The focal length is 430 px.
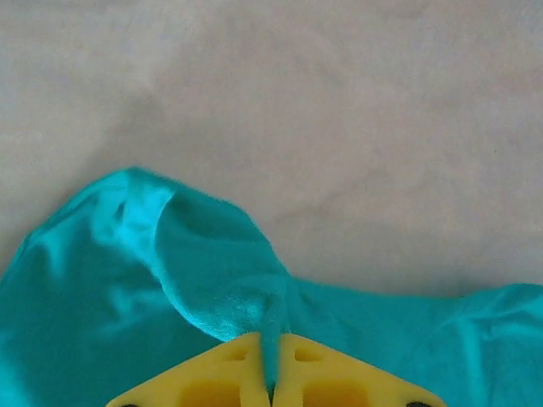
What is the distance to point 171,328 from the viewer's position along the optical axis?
0.22 metres

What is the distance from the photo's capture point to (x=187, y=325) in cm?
22.3

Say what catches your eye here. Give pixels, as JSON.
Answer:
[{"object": "teal cloth", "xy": [209, 271]}]

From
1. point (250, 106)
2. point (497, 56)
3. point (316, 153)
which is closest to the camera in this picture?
point (250, 106)

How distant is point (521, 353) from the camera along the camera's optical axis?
400 millimetres

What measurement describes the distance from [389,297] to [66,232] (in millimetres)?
222

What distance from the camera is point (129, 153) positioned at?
21.2 centimetres

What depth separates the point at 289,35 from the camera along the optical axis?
0.872 feet

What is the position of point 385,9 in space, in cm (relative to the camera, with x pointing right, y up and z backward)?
(8.5, 14.5, -31.3)

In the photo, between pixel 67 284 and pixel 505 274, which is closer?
pixel 67 284

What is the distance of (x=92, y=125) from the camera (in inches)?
7.98

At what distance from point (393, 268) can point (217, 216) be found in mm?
161

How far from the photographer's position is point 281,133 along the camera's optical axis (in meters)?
0.26

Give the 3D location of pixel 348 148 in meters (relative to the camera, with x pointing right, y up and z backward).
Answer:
(0.053, 0.038, -0.293)

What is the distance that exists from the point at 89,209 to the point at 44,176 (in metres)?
0.02

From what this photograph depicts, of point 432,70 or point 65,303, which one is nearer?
point 65,303

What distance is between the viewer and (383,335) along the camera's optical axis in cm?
30.3

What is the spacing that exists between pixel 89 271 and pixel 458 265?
0.29m
